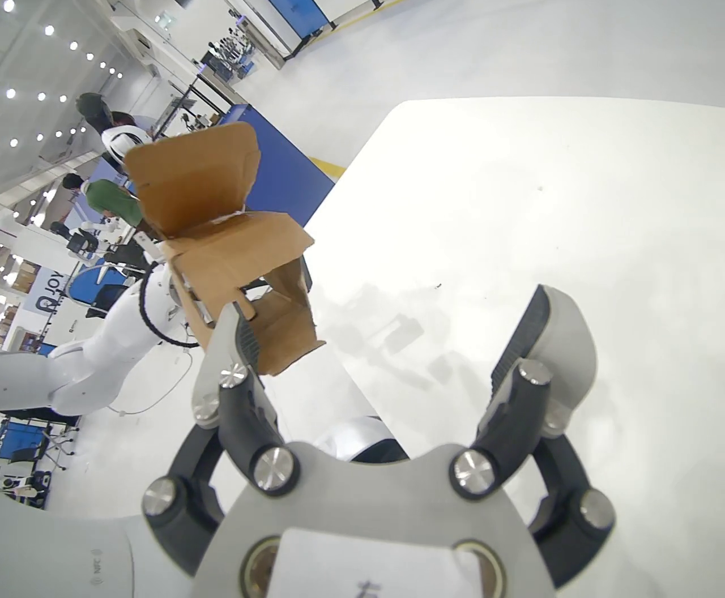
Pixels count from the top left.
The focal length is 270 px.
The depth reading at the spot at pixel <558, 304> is 3.4 in.
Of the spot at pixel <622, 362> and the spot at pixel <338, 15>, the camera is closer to the spot at pixel <622, 362>.
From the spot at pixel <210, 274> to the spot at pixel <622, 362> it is 14.6 in.
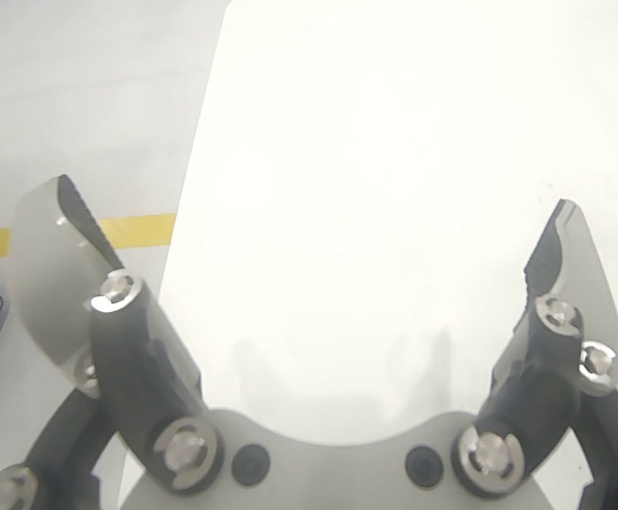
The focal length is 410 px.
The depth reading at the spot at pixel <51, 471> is 3.1 in.
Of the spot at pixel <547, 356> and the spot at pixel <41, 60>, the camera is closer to the spot at pixel <547, 356>.
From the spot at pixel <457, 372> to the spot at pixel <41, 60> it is 88.9 in.
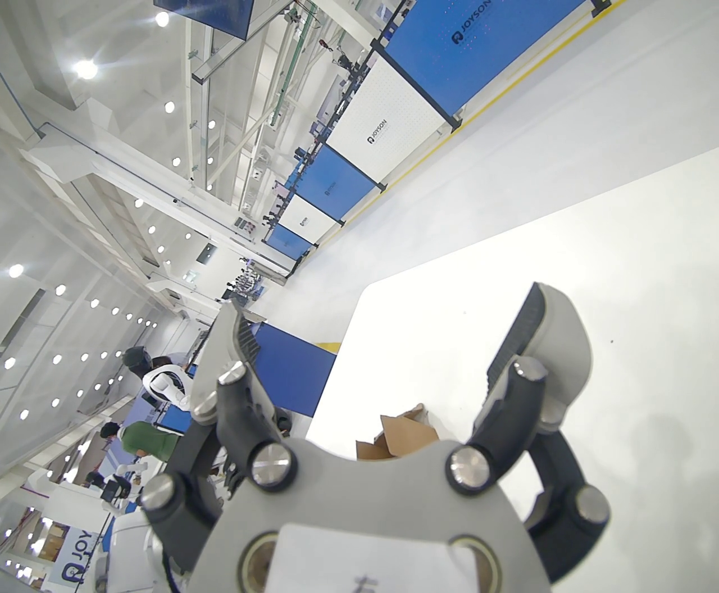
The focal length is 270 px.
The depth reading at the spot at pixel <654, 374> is 10.8 in.
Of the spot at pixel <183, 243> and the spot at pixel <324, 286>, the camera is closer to the spot at pixel <324, 286>.
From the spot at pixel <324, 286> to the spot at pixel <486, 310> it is 143.7 in.
